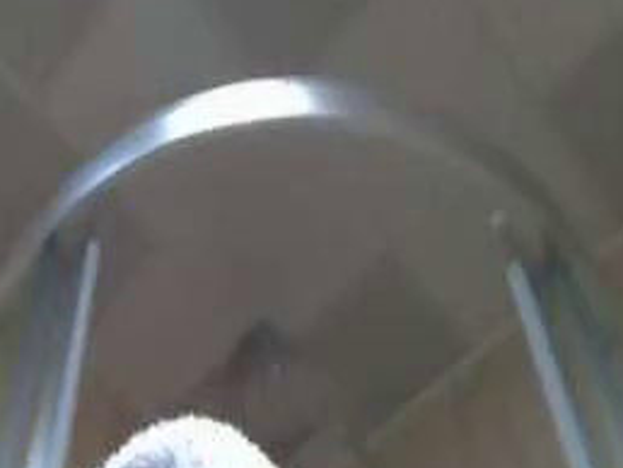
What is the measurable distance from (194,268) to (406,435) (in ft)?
1.73

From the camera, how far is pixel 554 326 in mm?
951

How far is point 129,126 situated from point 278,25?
0.984 ft

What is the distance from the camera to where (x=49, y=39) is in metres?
1.33

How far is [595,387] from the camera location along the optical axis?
874mm

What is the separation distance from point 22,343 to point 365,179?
752mm

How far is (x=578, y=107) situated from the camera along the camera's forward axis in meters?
1.48

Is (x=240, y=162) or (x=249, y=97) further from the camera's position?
(x=240, y=162)

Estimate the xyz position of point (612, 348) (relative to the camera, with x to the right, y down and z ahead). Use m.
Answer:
(0.332, 0.099, 0.945)

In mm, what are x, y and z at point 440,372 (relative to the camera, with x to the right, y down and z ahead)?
(260, 217, 1676)

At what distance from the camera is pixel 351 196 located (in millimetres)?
1490

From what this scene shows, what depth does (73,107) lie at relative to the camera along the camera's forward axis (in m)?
1.39

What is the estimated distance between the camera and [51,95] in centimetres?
137.2

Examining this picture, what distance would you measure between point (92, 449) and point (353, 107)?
833 mm

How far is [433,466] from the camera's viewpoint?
1612mm

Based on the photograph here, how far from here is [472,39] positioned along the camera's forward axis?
1.41 metres

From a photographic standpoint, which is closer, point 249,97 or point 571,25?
point 249,97

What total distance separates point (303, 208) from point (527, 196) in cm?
51.7

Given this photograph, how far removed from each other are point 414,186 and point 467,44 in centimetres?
20.7

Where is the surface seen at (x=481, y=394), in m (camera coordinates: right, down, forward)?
(0.337, 0.246, 1.651)
